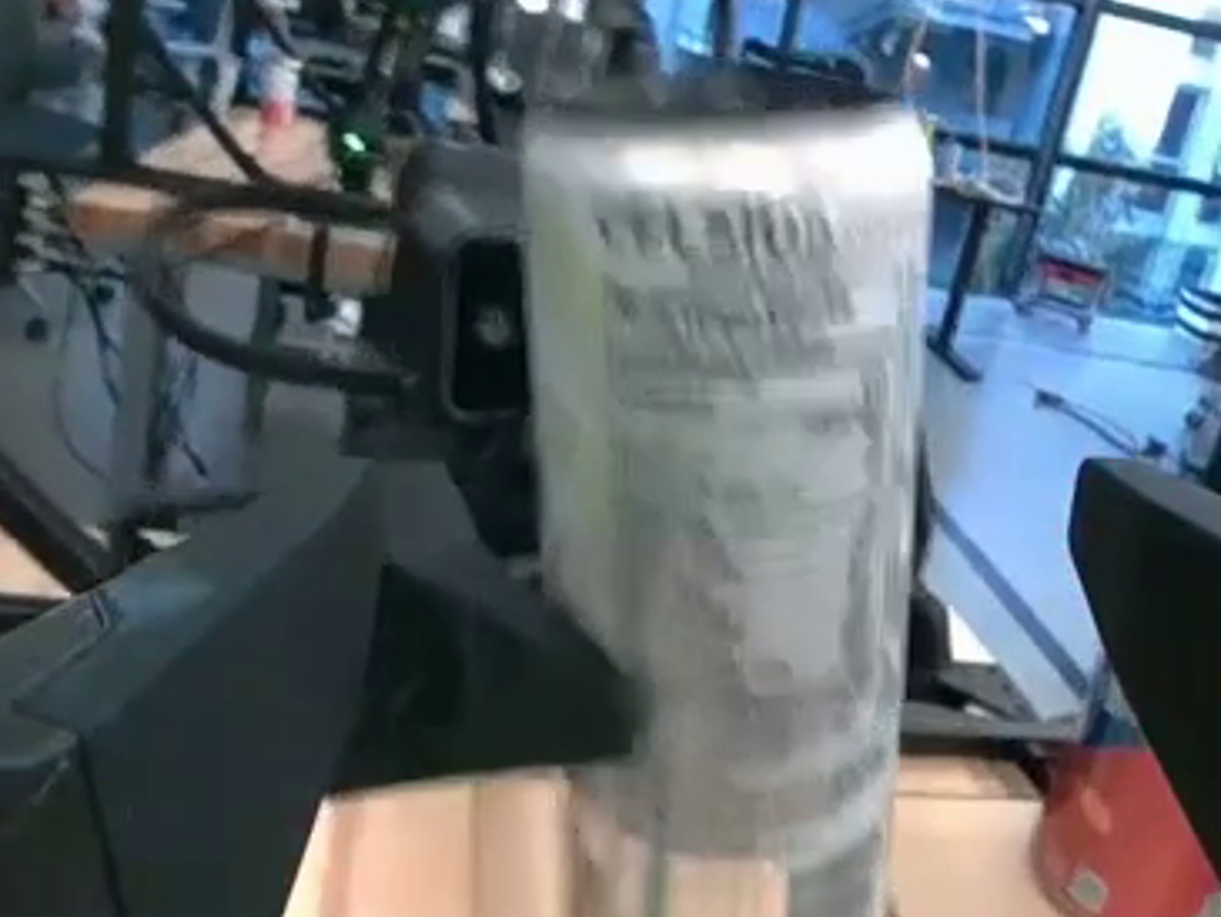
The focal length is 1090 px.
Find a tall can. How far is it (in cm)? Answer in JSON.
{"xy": [720, 215], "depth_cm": 13.4}
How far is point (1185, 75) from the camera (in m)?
4.669
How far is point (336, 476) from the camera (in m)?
0.099
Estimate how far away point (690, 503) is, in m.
0.142
